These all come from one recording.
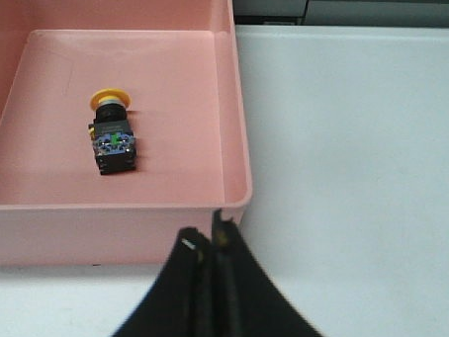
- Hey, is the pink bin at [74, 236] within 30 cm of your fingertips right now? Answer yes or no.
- Yes
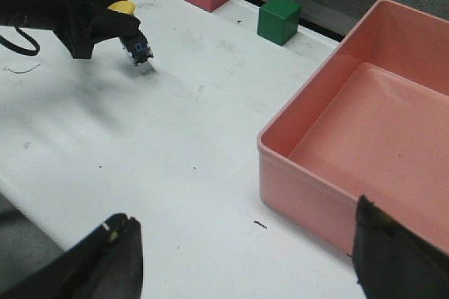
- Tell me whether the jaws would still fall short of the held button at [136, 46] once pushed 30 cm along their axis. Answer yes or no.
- Yes
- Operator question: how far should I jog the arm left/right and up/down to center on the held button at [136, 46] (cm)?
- Lining up the fingers on the held button at [136, 46] means moving them 13.8 cm to the left and 0.3 cm up.
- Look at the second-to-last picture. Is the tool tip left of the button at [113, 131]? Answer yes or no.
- No
